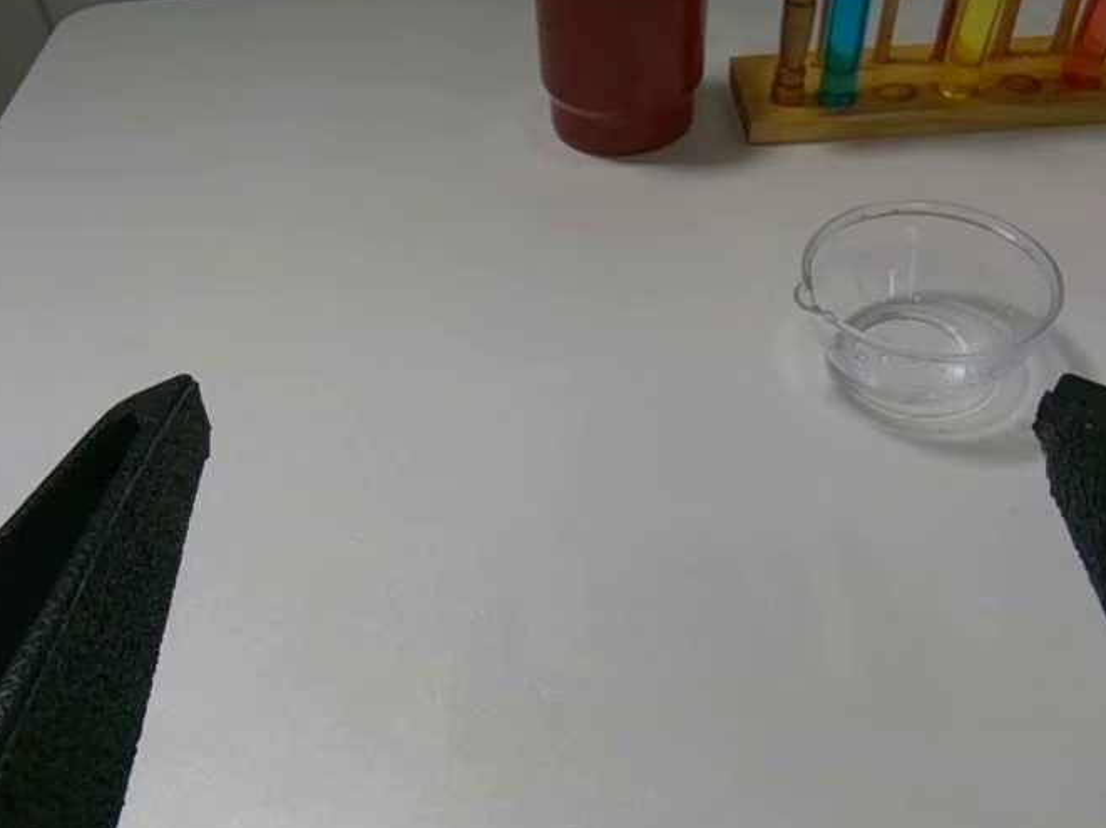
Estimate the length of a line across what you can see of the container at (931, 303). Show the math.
Physical span ≈ 9.9 cm
Edge pixels: (801, 255), (1028, 357)
Apparent span = √((1028 − 801)² + (357 − 255)²) = 249 px
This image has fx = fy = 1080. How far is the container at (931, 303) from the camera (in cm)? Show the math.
Distance from the camera = focal length × physical span / apparent span = 1080 × 9.9 / 249 = 42.9 cm
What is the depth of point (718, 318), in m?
0.426
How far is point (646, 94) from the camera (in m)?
0.488
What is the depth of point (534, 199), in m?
0.490
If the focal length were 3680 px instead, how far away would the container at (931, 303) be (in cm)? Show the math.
Distance from the camera = focal length × physical span / apparent span = 3680 × 9.9 / 249 = 146.3 cm
